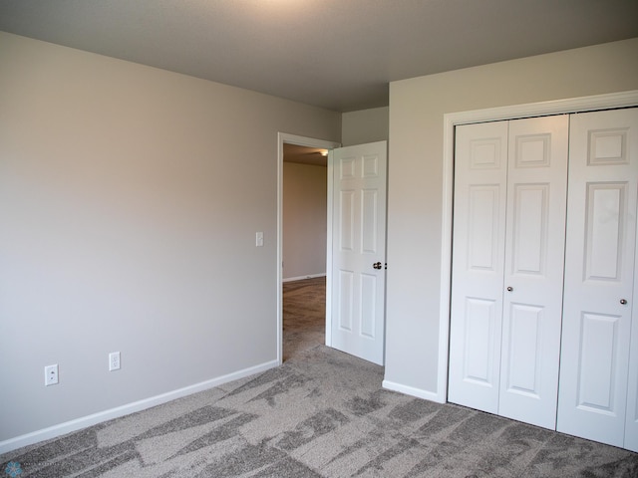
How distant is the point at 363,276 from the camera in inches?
161

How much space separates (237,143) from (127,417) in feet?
7.33

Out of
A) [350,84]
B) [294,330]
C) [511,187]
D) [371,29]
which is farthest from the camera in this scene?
[294,330]

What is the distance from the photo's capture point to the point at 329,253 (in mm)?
4375

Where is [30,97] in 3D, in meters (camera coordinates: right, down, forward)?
(-1.72, -0.85, 2.46)

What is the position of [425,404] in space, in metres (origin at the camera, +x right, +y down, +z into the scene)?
(0.79, 1.24, 3.10)

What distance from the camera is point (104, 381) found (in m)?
2.82

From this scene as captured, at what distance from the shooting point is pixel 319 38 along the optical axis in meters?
2.41

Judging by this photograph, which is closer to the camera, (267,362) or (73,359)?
(73,359)

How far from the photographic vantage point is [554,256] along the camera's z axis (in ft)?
8.89

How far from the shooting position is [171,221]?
10.2ft

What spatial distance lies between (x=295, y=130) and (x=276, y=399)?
2.41m

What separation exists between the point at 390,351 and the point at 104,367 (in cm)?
212

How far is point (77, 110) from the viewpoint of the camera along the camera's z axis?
2645mm

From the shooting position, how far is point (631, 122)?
2461 millimetres

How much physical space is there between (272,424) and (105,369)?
1198 millimetres

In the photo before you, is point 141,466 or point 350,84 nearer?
point 141,466

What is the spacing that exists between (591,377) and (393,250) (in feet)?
5.08

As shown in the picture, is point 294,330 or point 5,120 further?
point 294,330

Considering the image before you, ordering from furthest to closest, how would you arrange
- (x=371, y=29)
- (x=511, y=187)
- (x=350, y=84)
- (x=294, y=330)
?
(x=294, y=330) → (x=350, y=84) → (x=511, y=187) → (x=371, y=29)

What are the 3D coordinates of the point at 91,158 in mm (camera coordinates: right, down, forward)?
(-1489, -525, 2709)

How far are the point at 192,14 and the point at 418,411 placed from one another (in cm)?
289

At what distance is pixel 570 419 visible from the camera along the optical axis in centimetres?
268
